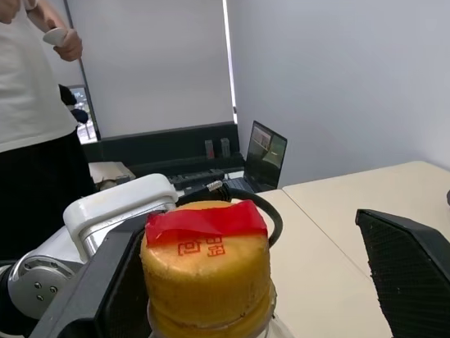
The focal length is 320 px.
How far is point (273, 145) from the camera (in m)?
0.93
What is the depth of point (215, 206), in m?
0.10
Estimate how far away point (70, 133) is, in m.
0.98
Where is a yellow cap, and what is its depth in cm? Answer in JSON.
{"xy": [211, 302], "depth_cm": 6.7}
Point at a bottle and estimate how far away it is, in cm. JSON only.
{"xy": [219, 335], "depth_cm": 7.5}
